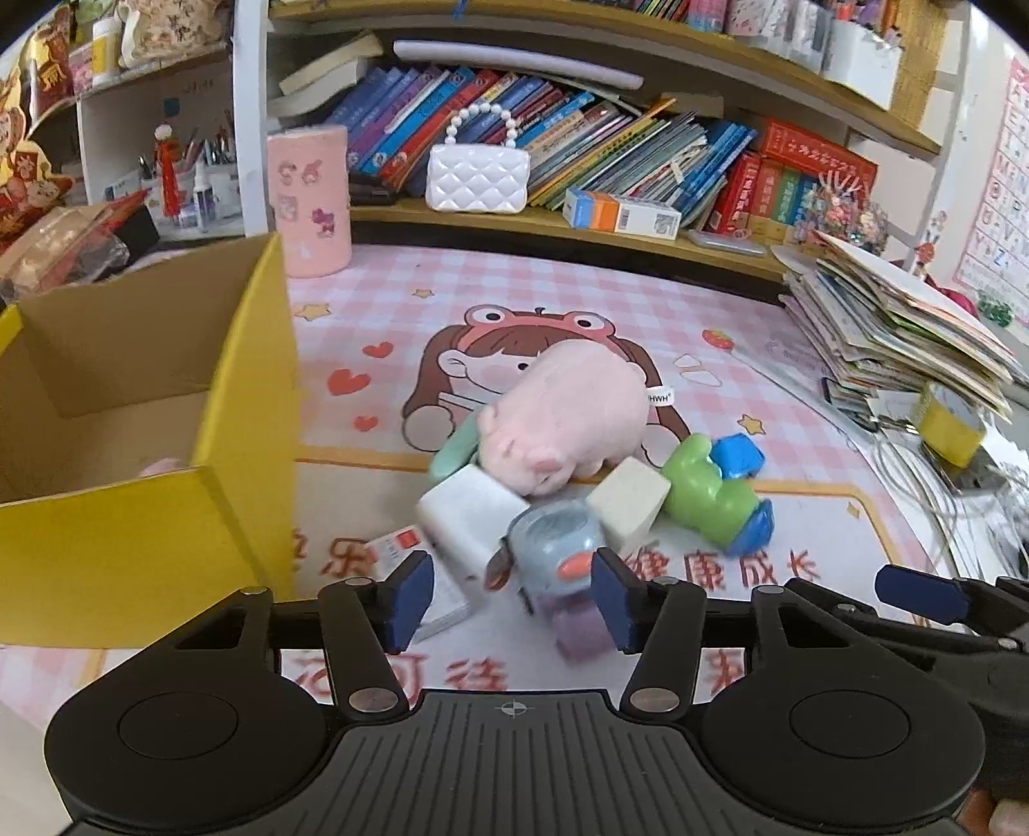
Moving the pink cylinder horizontally to reach the pink plush pig: right or left?
right

Tell me whether the white block near (470, 515) has to head closer to the camera or farther from the camera to reach the open yellow cardboard box near (129, 534).
closer

On the screen, to get to the pink cylinder, which vertical direction does the grey-blue duck toy need to take?
up

Which vertical direction in the frame gets the pink plush pig over to the pink cylinder?
up

To place the grey-blue duck toy at the open yellow cardboard box near (129, 534), which direction across the image would it travel, left or right?
left

Is the open yellow cardboard box near (129, 534) at a smaller or larger distance from the camera than the pink cylinder? Say closer or farther.
closer

